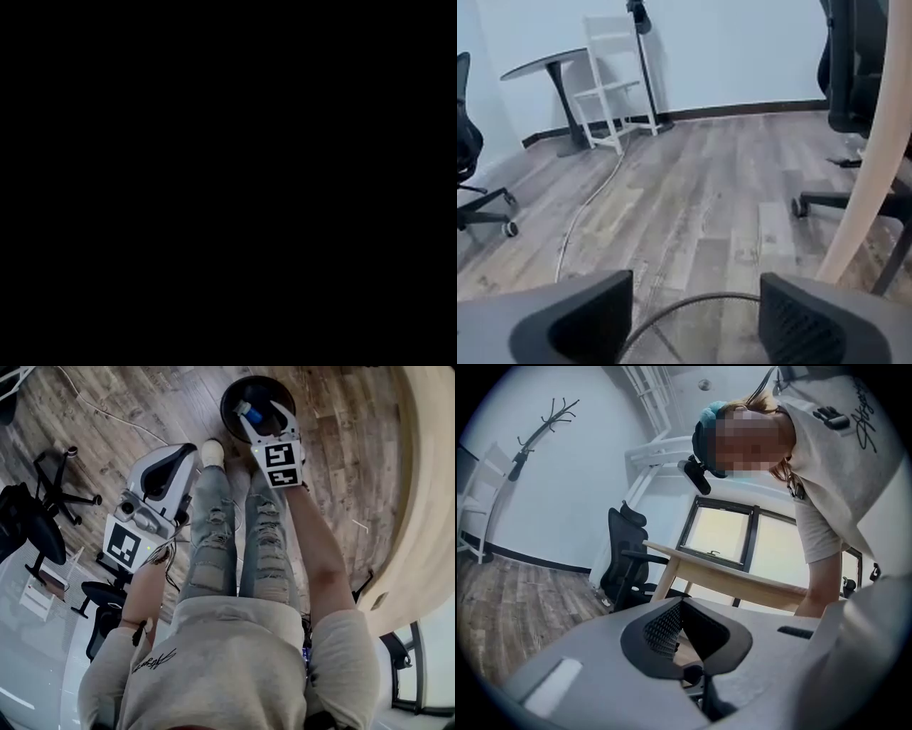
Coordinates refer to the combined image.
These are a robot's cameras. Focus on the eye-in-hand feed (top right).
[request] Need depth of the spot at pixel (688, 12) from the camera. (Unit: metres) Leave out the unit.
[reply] 1.30
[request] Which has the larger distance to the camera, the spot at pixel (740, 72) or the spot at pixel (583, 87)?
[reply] spot at pixel (583, 87)
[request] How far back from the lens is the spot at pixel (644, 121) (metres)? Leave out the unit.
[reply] 1.95
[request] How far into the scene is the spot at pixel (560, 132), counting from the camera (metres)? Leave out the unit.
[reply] 2.24
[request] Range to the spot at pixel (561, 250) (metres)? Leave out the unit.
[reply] 0.72
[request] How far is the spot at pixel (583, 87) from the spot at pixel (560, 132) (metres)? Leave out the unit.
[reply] 0.70
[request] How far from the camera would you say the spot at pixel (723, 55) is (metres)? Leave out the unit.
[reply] 1.44
